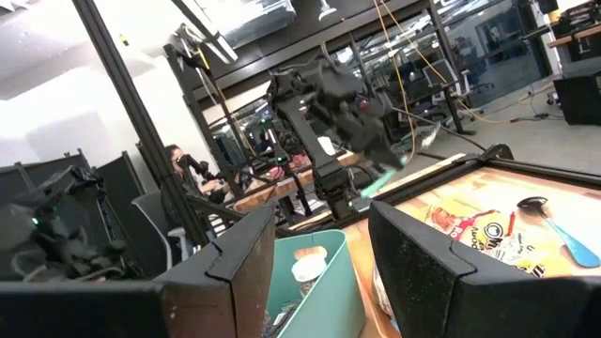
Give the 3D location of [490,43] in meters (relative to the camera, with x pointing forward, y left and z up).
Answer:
(4.255, -2.678, 1.753)

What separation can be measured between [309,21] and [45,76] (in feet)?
10.546

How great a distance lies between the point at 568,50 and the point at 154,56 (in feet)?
15.021

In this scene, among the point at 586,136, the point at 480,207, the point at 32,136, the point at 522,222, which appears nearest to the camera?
the point at 522,222

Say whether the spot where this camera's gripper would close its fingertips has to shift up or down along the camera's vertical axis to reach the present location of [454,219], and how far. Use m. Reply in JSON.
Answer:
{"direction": "down", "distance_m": 0.047}

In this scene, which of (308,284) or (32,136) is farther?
(32,136)

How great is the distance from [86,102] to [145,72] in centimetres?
76.1

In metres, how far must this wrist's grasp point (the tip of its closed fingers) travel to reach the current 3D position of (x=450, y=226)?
0.335

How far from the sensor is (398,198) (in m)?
0.775

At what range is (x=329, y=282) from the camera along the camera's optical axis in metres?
0.334

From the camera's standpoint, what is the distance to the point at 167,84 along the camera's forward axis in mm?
3542

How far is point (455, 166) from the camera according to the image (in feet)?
2.697

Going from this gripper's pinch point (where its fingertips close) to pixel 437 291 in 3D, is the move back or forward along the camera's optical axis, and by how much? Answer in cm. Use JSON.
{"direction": "back", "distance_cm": 4.4}

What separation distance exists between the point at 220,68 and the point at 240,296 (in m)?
4.350

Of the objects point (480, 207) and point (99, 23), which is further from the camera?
point (99, 23)

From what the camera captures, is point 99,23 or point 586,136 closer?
point 99,23

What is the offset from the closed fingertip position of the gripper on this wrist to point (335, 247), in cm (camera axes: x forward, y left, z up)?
(33.5, -4.1, -9.6)

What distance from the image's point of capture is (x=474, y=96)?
4355 mm

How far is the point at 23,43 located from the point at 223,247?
14.283ft

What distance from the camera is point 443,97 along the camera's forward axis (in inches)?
168.15

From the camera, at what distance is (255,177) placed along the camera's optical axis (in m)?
2.233

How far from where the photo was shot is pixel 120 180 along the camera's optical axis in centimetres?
343.6

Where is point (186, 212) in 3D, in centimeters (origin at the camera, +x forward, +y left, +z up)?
(76.4, 28.4, -11.0)

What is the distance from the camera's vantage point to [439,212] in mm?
423

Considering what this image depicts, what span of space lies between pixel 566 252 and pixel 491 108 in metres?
4.751

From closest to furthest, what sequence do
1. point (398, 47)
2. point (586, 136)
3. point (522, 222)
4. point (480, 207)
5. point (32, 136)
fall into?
1. point (522, 222)
2. point (480, 207)
3. point (586, 136)
4. point (32, 136)
5. point (398, 47)

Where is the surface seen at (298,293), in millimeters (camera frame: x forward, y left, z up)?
(479, 3, -196)
